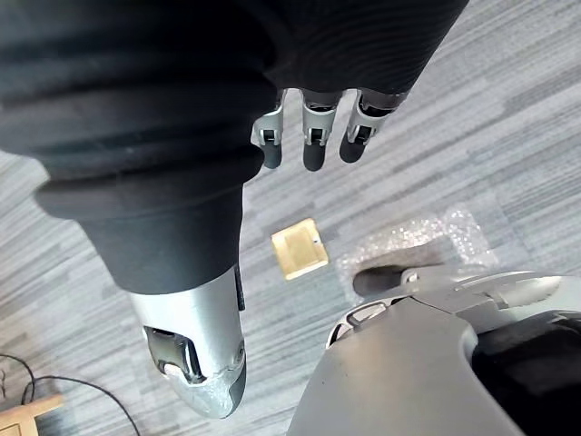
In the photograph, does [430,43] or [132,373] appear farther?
[132,373]

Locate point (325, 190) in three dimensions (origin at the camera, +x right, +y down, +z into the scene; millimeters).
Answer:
(99, -86, 644)

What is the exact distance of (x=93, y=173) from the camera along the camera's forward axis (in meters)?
0.050

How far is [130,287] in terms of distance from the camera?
0.066m

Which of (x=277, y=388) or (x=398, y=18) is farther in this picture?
(x=277, y=388)

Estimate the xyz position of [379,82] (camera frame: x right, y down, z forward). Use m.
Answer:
(0.029, -0.043, 0.082)

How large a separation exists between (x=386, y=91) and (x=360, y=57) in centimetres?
2.2

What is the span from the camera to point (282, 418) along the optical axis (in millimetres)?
594

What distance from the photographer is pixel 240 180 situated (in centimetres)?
6.0

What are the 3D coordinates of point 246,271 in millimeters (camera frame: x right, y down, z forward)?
(-90, 108, 670)

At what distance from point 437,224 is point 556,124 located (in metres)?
0.303

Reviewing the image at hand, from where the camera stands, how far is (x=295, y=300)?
24.57 inches

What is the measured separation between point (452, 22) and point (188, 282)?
0.091 meters

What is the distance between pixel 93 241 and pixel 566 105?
811mm

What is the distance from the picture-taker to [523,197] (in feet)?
1.758

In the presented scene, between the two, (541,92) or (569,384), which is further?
(541,92)

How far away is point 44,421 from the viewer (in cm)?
79.4

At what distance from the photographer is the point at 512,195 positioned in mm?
541

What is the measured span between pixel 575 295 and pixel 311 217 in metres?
0.562

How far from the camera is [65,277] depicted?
84.9cm

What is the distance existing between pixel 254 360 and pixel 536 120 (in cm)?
78.4
